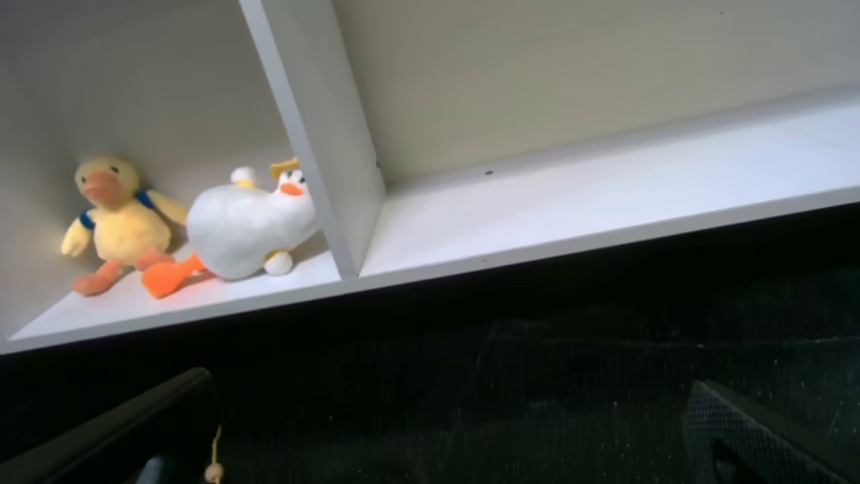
Q1. I want to know the distance between the gripper fingertips and the white divider at column 293, row 24. Report lengths in m.
A1. 0.264 meters.

Q2. What is the projected distance from the fingertips to the white goose plush along the approach direction in m?
A2. 0.225 meters.

Q3. Determine how far the end effector tips are from the yellow duck. Report lengths in m.
A3. 0.436 meters.

Q4. Where is the white goose plush left-right relative to the gripper fingers, and how far in m?
A4. Left 0.140 meters.

